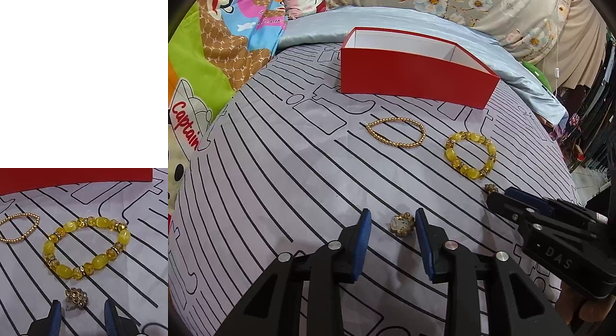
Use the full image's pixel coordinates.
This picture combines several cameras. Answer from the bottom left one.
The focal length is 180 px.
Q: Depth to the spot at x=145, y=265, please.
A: Roughly 0.138 m
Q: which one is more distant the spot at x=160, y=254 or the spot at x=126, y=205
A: The spot at x=126, y=205
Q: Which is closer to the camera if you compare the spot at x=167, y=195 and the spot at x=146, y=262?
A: The spot at x=146, y=262
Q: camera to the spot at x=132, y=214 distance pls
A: Roughly 0.171 m
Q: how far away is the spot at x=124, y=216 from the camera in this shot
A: Roughly 0.172 m
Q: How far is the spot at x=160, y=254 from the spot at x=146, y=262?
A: Roughly 0.015 m
